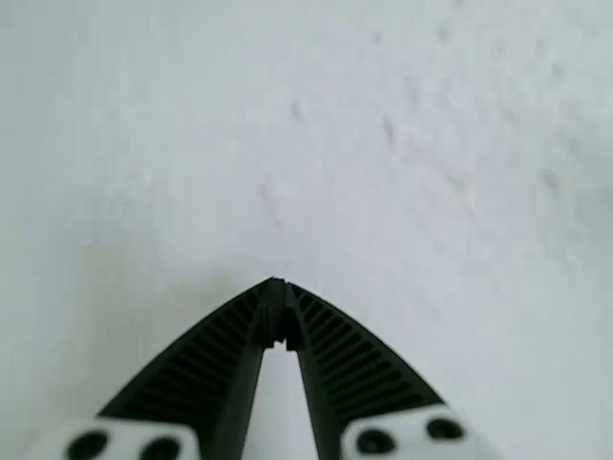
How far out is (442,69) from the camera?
0.636 ft

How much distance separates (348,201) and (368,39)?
83mm

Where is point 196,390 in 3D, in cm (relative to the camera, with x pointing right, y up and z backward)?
(-2.2, -3.2, -8.6)

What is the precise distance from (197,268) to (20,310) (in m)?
0.089

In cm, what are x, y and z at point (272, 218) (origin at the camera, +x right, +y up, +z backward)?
(-1.5, 0.5, -19.0)

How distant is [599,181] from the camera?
0.166m

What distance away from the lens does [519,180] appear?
17.2cm

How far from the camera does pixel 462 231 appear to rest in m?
0.171

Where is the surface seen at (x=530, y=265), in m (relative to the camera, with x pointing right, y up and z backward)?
(0.083, -0.013, -0.162)

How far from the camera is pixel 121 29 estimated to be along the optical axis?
0.809 ft

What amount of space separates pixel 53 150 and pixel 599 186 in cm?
25.4

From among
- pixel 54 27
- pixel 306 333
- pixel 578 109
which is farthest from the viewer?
pixel 54 27

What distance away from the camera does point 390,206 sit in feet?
0.590

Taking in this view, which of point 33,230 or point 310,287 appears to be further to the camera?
point 33,230

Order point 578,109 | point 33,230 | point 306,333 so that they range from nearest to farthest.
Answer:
point 306,333 → point 578,109 → point 33,230

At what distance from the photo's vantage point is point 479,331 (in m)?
0.158

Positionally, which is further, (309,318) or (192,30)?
(192,30)

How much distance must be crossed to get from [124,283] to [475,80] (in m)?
0.179

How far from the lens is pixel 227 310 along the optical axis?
0.367 ft

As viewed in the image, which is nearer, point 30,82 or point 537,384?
point 537,384

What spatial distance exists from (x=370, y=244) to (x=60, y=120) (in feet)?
0.592

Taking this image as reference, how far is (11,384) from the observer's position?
19.1cm

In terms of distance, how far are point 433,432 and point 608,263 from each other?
0.394 ft
